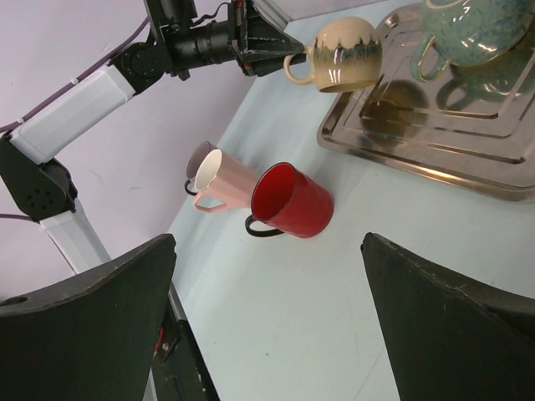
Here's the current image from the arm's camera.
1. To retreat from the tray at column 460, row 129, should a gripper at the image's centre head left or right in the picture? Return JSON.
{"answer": "left"}
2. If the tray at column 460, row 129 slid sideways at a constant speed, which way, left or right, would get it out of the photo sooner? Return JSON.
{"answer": "right"}
